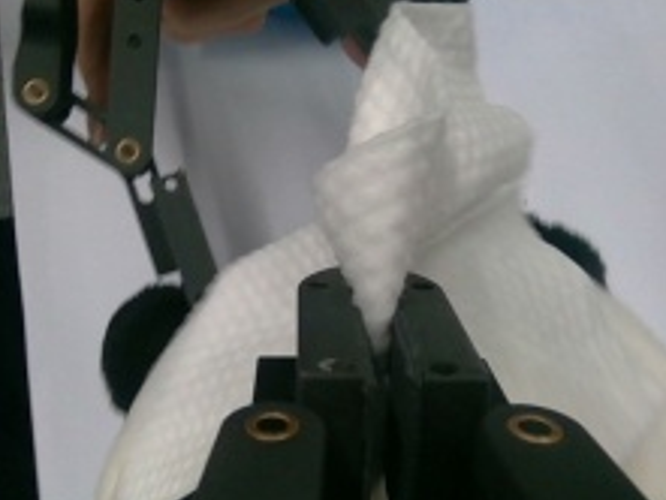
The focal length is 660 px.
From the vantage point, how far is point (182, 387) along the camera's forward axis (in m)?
0.116

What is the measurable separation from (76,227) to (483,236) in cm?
17.3

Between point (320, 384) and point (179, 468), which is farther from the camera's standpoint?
point (179, 468)

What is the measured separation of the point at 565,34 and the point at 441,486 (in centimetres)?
28.5

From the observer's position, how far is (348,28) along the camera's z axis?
16.5 cm

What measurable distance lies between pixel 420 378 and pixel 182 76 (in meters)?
0.245

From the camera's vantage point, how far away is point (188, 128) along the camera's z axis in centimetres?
27.6

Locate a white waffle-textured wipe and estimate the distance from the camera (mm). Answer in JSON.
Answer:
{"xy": [420, 167], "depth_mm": 107}

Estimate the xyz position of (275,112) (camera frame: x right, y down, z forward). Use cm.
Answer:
(-2.5, -5.9, 28.2)

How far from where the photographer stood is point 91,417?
214 mm

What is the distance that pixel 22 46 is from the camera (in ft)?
0.447

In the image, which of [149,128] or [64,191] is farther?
[64,191]

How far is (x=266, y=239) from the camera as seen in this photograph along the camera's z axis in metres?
0.251

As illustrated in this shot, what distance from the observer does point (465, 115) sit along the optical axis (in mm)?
136

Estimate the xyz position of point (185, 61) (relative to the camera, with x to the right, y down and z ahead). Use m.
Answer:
(-0.067, -0.085, 0.294)

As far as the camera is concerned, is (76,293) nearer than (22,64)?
No

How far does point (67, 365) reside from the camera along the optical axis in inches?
8.77

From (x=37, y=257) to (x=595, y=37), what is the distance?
0.866ft
